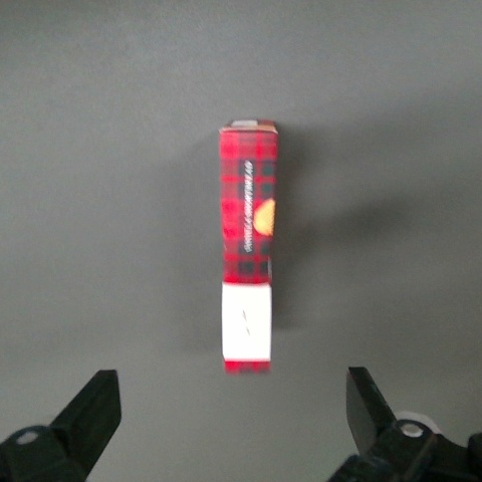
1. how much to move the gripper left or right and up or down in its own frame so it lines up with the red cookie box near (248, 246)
Go 0.5 centimetres to the right and 2.8 centimetres up.
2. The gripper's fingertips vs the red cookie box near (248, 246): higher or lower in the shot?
In the shot, the gripper's fingertips appear lower than the red cookie box near (248, 246).
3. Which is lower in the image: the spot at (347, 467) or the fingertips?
In the image, the spot at (347, 467) appears lower than the fingertips.
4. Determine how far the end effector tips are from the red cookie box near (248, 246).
14.9 centimetres in a straight line.
